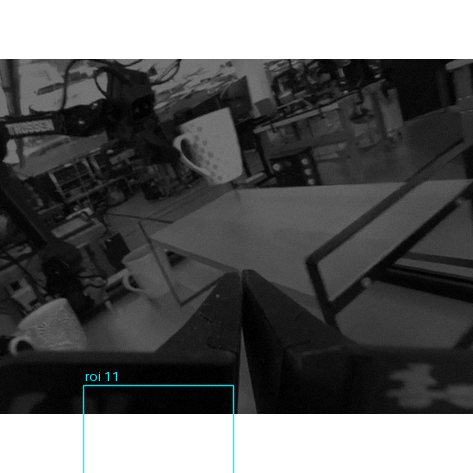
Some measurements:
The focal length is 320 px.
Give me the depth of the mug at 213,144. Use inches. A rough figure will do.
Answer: 20 in
